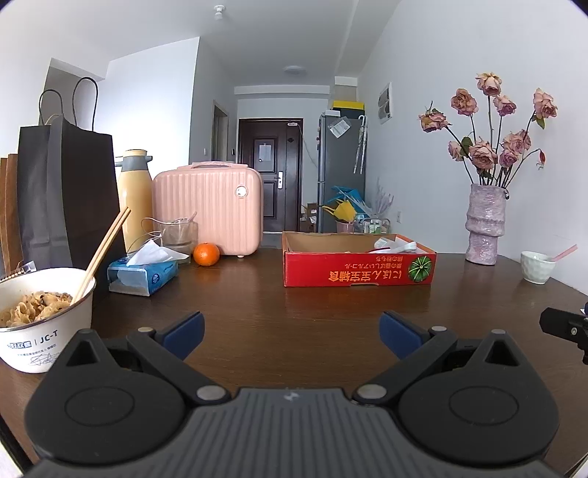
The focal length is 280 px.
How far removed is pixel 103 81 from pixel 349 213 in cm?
357.9

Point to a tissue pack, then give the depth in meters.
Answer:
(143,274), 0.442 meters

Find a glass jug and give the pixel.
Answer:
[178,235]

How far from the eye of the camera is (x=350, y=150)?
10.272ft

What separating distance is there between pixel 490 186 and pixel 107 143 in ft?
3.292

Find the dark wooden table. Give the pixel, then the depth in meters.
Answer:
(294, 320), 0.406 meters

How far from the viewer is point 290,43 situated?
2689 mm

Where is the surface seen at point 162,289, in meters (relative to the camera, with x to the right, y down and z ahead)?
(-0.256, 0.087, 0.493)

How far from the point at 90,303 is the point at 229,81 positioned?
4674 mm

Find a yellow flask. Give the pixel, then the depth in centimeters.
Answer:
[134, 199], 68.6 centimeters

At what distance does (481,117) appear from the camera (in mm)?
918

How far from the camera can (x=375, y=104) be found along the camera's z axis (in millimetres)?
2581

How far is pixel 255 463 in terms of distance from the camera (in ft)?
0.122

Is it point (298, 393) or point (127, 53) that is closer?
point (298, 393)

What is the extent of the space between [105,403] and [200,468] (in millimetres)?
30

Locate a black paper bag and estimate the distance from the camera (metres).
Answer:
(66, 195), 0.314 metres

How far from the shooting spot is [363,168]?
10.419 ft

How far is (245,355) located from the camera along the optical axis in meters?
0.312

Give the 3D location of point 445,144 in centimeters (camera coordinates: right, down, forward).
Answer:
(85.2, -56.3, 129.2)

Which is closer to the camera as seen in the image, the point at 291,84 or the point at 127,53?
the point at 127,53

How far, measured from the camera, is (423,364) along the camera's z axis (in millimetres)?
69

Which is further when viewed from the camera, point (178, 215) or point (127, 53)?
point (127, 53)

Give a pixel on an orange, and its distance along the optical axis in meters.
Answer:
[207,254], 0.636 meters
